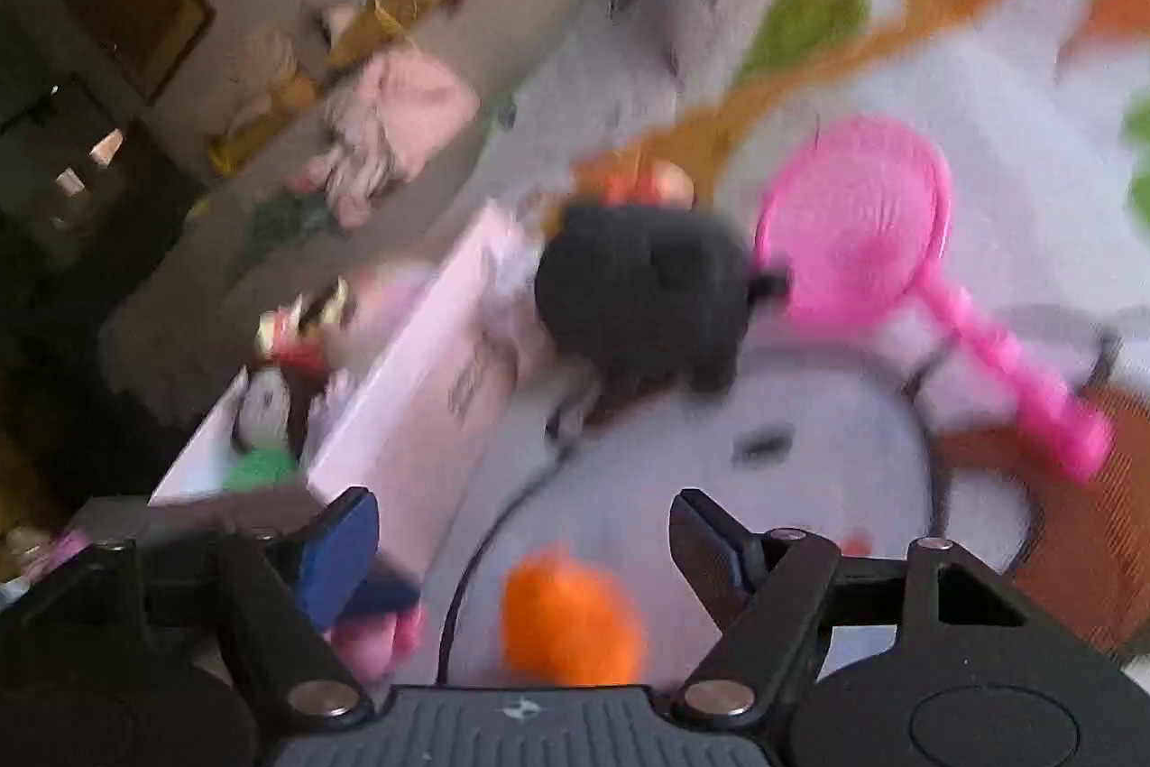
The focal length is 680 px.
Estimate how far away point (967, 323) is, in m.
0.167
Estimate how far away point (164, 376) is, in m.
1.953
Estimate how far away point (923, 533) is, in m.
0.151
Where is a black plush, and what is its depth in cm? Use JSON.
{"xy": [648, 295], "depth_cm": 22.0}
